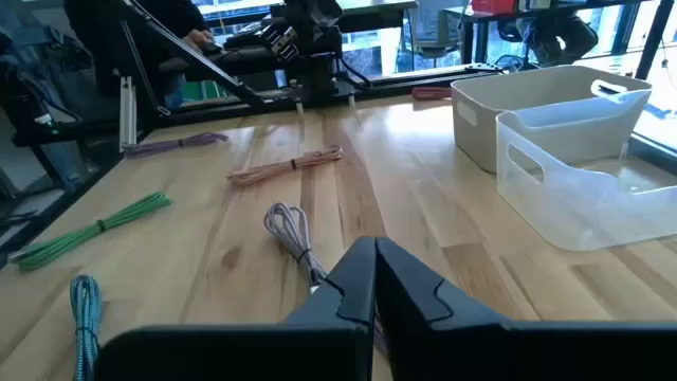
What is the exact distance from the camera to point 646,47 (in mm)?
2585

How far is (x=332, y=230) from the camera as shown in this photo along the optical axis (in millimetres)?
348

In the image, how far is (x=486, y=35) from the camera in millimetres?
3065

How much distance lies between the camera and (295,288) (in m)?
0.28

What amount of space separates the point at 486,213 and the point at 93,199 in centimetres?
50.2

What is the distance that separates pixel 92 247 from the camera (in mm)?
367

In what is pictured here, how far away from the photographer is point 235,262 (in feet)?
1.05

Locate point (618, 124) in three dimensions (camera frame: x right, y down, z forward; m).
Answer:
(0.304, -0.073, 0.377)

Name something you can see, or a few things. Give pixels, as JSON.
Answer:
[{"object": "grey cable", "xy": [291, 227]}]

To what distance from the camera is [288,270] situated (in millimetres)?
305

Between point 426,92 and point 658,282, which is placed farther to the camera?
point 426,92

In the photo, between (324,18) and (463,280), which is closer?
(463,280)

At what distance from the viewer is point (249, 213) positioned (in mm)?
393

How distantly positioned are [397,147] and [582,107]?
0.738ft

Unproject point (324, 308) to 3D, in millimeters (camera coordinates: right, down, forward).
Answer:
(-4, 22, 63)

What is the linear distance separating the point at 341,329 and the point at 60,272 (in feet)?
1.37

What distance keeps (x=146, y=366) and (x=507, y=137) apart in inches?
13.76

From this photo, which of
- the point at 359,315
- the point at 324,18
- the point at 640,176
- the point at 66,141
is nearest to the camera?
the point at 359,315
